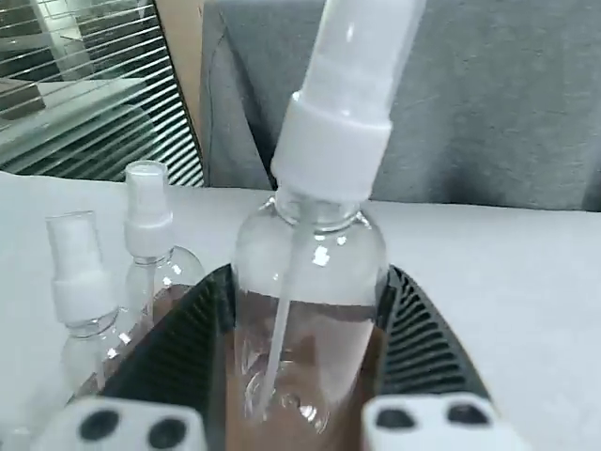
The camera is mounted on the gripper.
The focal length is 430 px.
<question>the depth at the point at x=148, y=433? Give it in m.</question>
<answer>0.070 meters</answer>
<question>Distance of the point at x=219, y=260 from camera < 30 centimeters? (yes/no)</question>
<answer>No</answer>
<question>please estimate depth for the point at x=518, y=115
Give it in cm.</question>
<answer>35.0 centimeters</answer>
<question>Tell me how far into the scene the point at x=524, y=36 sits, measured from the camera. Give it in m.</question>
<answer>0.310 meters</answer>
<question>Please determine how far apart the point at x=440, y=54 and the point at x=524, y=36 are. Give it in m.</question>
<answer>0.058 meters</answer>
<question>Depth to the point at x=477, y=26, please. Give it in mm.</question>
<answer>317 millimeters</answer>
